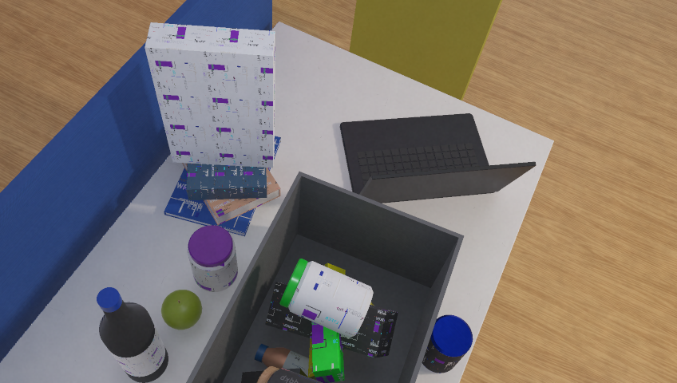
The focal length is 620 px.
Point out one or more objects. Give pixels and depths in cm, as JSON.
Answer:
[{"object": "bottle", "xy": [131, 337], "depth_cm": 91.5}, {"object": "jar", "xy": [212, 258], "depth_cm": 108.1}, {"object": "box", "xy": [215, 92], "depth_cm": 104.1}]

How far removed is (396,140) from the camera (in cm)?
138.9

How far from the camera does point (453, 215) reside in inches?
51.73

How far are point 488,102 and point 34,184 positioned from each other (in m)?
1.954

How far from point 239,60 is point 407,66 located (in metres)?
1.351

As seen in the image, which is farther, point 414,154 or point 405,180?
point 414,154

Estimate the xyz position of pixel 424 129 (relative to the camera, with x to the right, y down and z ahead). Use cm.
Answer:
(19.4, -14.0, 141.1)

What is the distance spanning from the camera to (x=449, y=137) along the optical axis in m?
1.406

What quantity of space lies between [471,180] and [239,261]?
478 millimetres

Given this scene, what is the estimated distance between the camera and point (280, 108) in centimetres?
142.2

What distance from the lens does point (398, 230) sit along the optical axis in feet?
3.585

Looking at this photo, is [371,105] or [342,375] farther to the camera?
[371,105]

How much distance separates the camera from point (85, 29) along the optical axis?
8.461ft

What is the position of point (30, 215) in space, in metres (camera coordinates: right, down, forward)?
(-0.503, 0.040, 1.020)

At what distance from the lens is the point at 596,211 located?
2333 mm

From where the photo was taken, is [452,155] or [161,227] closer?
[161,227]

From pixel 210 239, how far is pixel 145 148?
0.299 metres

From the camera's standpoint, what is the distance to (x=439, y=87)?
2.246 metres
